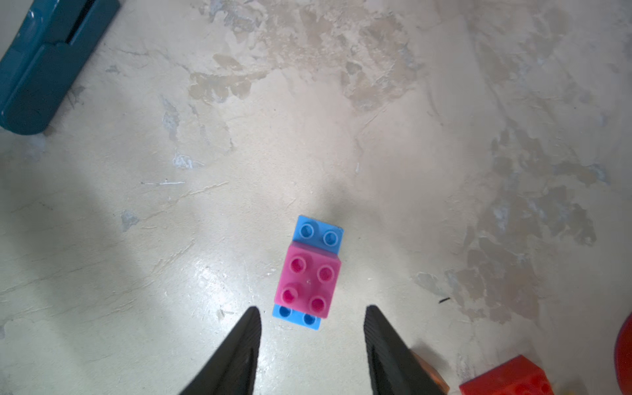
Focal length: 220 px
In the pointing direction, the distance still to close between the jaws and the blue brick at (317, 233) is 58 millimetres.
Right now, the pink studded plastic brick at (306, 288) is 32 millimetres from the gripper tips.
Relative to the jaws, the side-to-side position of the blue brick at (317, 233) is 2 millimetres right.
